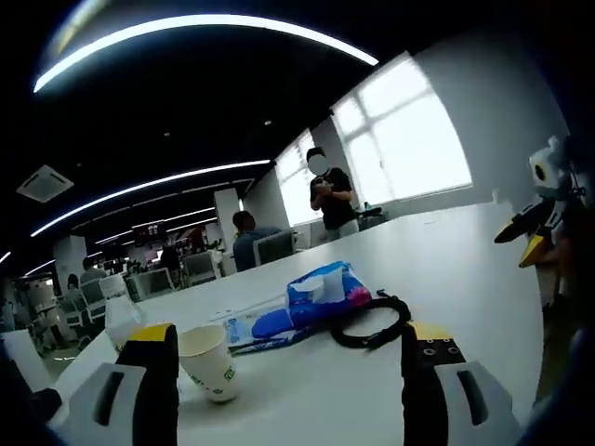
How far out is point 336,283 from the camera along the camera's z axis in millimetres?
310

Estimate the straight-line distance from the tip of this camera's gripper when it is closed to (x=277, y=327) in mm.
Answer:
223

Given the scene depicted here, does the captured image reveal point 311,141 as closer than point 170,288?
No

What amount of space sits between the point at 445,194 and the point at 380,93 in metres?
1.51

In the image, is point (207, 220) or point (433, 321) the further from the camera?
point (207, 220)

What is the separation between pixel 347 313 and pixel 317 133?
11.738ft

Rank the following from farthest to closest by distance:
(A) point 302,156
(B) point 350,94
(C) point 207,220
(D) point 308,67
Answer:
(C) point 207,220 > (A) point 302,156 > (B) point 350,94 > (D) point 308,67

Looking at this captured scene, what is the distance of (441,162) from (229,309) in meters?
2.27

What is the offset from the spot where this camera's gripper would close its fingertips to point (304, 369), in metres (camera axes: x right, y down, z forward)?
(0.016, 0.122, 0.089)

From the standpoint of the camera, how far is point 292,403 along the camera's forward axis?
15.5cm

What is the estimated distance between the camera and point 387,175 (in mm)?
2271

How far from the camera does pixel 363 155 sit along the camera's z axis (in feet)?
8.33

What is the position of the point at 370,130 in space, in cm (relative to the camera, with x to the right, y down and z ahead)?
(104.3, -144.7, 226.9)

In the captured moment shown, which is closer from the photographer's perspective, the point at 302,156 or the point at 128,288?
the point at 128,288

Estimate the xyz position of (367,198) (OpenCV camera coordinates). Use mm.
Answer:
(1073, -553, 2705)

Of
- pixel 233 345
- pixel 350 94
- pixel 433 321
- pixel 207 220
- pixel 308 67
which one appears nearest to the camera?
pixel 433 321

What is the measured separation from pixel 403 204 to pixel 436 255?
198.3 centimetres

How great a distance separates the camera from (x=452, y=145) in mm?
1358

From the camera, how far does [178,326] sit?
428 millimetres

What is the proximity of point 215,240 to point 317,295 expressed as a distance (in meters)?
5.74

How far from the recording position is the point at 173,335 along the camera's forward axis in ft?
0.29

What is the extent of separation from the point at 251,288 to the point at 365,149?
2550mm

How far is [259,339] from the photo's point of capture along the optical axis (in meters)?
0.29

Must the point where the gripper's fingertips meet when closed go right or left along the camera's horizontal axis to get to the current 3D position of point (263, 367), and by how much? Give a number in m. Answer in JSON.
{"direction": "left", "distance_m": 0.041}

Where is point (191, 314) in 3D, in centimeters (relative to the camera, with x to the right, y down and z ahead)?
(-31.9, 24.2, 51.4)

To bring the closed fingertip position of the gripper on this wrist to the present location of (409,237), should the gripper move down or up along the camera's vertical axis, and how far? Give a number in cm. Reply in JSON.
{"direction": "up", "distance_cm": 4.5}

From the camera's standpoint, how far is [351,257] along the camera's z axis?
75.7 centimetres
